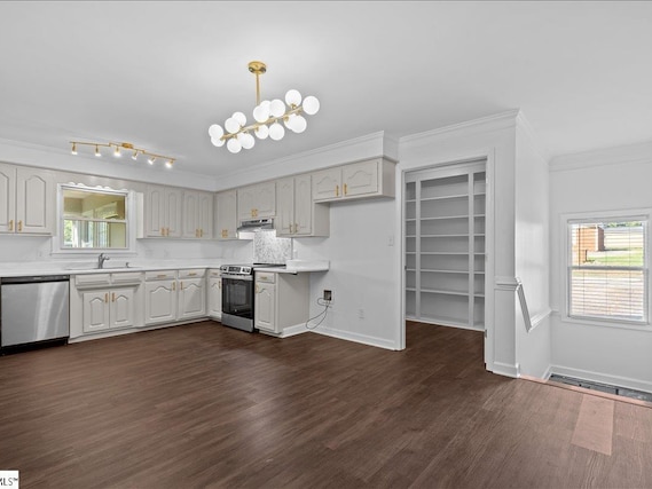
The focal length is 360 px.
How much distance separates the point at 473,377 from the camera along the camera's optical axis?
11.3 feet

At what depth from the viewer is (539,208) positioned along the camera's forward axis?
14.9 feet

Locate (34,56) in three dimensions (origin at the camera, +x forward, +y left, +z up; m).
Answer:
(2.53, 2.00, 1.29)

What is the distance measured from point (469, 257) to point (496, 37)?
3978 mm

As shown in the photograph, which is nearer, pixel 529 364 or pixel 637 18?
pixel 637 18

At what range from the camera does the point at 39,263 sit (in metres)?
4.90

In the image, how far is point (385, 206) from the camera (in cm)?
447

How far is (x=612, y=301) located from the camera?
475cm

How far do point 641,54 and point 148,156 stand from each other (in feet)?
17.4

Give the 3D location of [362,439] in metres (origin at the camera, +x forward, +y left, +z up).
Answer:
(2.29, -0.23, -1.23)

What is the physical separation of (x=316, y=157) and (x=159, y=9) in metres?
2.89

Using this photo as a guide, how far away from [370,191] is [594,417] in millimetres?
2842

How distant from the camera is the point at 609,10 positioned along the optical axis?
2.00 meters

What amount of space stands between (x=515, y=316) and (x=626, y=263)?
2424 mm

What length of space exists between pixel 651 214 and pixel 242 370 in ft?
16.9

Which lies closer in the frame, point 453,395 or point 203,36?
point 203,36

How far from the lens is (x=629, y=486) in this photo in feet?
6.10

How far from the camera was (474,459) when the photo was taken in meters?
2.08

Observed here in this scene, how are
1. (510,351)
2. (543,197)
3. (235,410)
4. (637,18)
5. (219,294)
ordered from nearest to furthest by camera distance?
(637,18) → (235,410) → (510,351) → (543,197) → (219,294)

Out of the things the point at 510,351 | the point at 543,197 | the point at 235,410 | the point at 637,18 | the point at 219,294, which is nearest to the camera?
the point at 637,18

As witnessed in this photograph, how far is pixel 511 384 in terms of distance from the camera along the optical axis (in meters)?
3.26

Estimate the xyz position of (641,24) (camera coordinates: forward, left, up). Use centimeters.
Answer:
(212, -185, 129)

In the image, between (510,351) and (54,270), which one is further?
(54,270)
